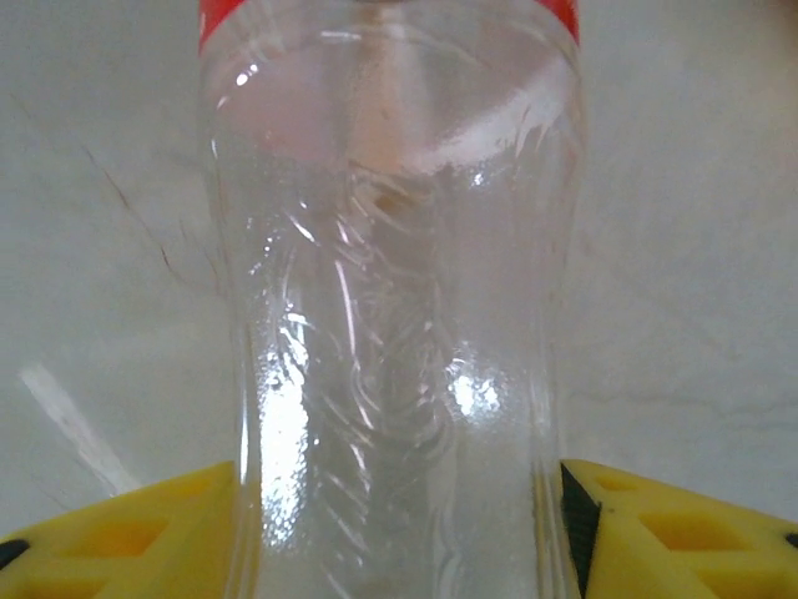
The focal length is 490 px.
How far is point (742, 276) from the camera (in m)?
0.16
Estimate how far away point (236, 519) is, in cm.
8.2
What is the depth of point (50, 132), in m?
0.15
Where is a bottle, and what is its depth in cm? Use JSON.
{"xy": [378, 399], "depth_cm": 10.6}
